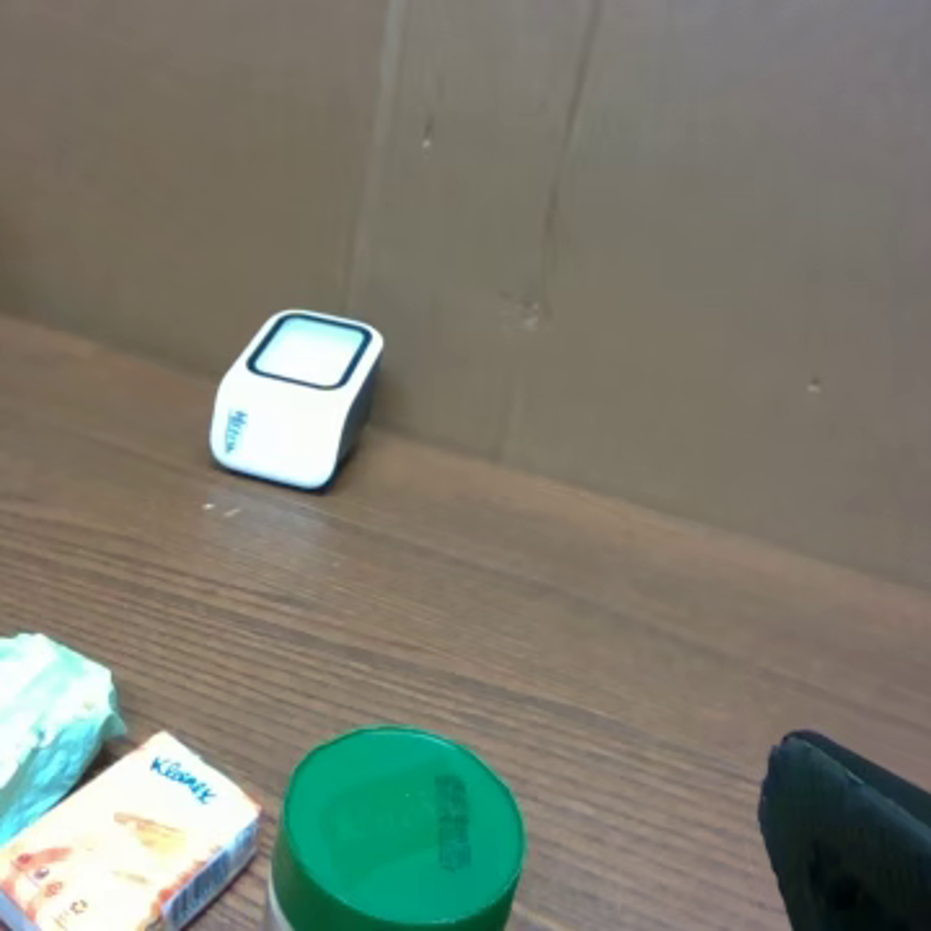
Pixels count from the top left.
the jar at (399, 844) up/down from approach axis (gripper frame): Down by 10.6 cm.
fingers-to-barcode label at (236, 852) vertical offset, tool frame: Down by 16.8 cm.
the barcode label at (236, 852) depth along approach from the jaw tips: 13.2 cm.
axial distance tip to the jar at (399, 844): 8.2 cm.
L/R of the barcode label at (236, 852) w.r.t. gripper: Left.
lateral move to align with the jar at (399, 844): Right by 0.8 cm.
